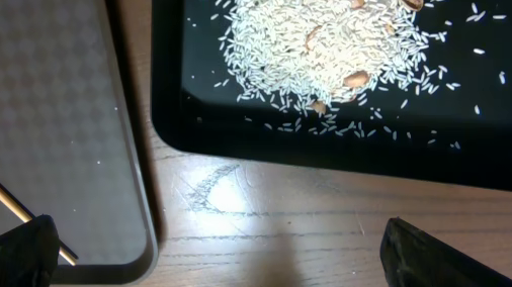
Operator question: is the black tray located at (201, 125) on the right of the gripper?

no

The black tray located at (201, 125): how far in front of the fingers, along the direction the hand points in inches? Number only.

6.3

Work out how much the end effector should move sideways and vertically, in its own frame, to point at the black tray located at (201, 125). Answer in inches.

0.5 left / 1.4 down

